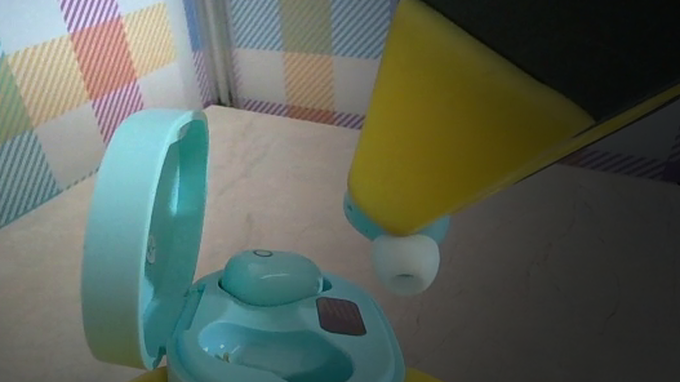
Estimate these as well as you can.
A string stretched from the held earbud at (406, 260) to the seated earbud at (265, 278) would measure 3 cm.
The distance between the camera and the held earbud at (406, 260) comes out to 9 cm.
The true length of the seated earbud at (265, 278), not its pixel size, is 2 cm.
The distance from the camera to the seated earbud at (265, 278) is 10 cm.
